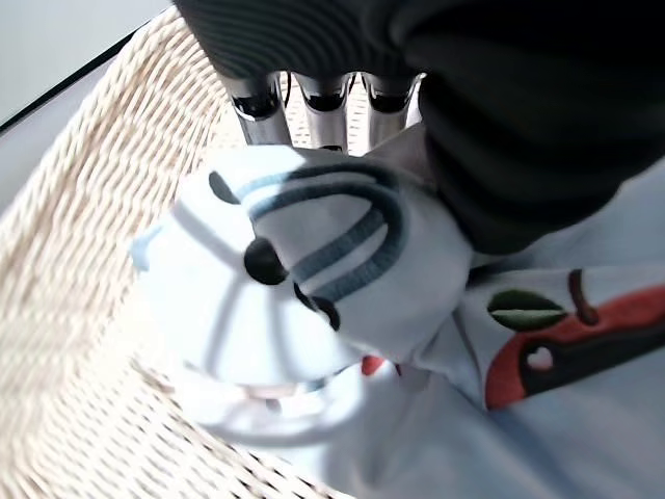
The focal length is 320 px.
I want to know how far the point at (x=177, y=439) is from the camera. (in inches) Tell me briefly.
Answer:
6.0 inches or so.
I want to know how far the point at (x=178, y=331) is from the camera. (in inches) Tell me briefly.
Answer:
3.6 inches or so.
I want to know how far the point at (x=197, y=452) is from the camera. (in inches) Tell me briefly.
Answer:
5.8 inches or so.
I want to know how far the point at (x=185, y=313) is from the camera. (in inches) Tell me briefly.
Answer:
3.6 inches or so.
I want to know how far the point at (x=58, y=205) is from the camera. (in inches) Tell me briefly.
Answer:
6.5 inches or so.
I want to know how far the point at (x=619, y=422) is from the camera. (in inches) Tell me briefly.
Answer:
3.6 inches or so.
